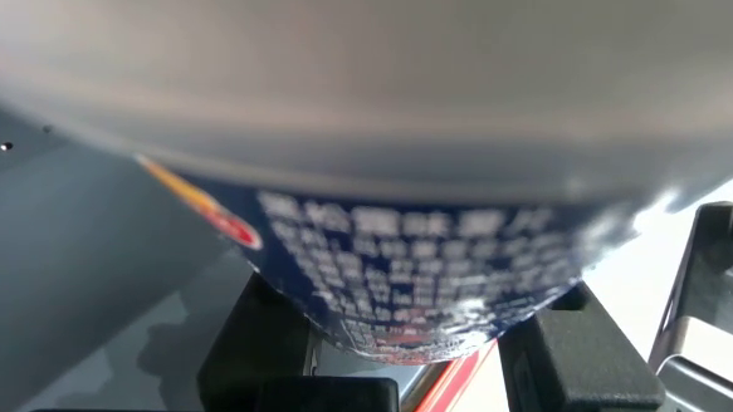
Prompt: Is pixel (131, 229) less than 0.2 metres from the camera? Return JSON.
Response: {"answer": false}

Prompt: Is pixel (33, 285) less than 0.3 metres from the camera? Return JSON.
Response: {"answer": true}

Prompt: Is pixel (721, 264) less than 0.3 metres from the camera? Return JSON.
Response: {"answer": false}

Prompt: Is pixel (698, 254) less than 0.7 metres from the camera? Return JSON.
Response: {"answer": true}

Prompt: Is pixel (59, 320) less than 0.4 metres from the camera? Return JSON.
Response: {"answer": true}

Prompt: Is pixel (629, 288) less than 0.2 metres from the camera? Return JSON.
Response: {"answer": false}

